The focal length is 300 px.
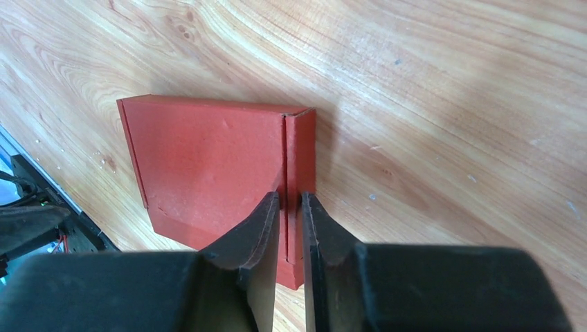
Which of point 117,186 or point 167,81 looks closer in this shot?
point 167,81

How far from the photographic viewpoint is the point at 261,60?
15.8 centimetres

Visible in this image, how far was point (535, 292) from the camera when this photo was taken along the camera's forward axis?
3.1cm

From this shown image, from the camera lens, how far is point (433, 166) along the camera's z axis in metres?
0.13

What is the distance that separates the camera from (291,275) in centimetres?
16.6

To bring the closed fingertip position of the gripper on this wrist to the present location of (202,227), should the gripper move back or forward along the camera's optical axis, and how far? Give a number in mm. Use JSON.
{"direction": "forward", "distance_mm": 40}

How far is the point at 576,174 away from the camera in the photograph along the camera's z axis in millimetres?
105

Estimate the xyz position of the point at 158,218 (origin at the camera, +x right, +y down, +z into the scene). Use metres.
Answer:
(-0.095, 0.039, 0.212)

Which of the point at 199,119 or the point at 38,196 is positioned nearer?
the point at 199,119

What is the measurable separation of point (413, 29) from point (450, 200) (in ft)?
0.24

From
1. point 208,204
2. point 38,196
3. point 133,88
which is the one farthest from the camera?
point 38,196

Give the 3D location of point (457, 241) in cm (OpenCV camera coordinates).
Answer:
(7.6, 3.5, 13.5)

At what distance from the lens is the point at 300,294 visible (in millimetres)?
202

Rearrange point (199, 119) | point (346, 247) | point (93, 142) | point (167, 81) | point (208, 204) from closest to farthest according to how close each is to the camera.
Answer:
point (346, 247) → point (199, 119) → point (208, 204) → point (167, 81) → point (93, 142)

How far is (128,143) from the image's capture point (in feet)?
0.64

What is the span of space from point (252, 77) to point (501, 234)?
5.53 inches

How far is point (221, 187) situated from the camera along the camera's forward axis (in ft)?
0.55

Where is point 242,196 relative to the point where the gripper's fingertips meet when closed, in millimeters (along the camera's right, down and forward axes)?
(-20, -1, 11)

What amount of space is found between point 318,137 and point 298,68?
0.04 meters

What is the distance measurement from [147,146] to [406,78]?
0.15 m

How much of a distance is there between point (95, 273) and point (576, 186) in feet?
0.47

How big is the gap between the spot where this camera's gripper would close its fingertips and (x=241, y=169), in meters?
0.03

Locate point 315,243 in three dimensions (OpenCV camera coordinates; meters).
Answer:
(0.007, 0.022, 0.084)

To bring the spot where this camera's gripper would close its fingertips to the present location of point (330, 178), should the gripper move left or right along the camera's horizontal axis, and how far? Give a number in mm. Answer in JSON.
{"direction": "right", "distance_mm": 27}

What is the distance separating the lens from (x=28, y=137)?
0.37 metres

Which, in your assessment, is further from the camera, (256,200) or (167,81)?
(167,81)

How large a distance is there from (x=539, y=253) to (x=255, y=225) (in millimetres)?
116
